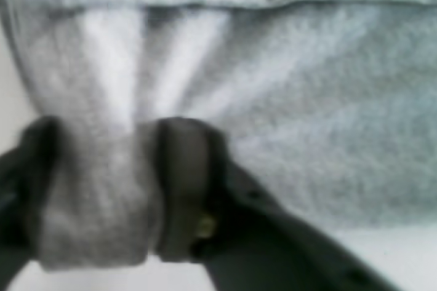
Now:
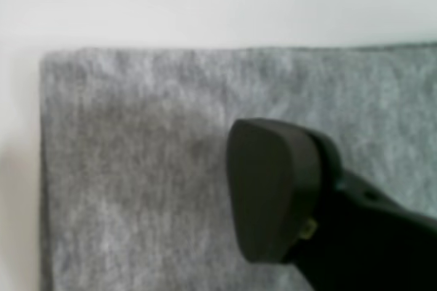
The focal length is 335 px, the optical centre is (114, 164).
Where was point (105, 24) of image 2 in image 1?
out of view
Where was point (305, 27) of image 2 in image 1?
out of view
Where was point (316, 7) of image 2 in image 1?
out of view
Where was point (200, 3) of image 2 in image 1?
out of view
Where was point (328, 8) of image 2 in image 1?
out of view
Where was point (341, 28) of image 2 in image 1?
out of view
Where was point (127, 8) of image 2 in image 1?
out of view
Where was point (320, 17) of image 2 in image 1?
out of view
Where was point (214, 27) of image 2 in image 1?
out of view
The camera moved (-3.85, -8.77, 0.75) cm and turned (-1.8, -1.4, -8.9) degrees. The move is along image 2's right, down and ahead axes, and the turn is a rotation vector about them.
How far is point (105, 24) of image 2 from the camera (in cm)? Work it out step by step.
In image 1: out of view, so can't triangulate
Estimated depth ≈ 14.3 cm
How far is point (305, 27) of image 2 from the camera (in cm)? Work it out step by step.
In image 1: out of view, so can't triangulate
Estimated depth ≈ 15.5 cm
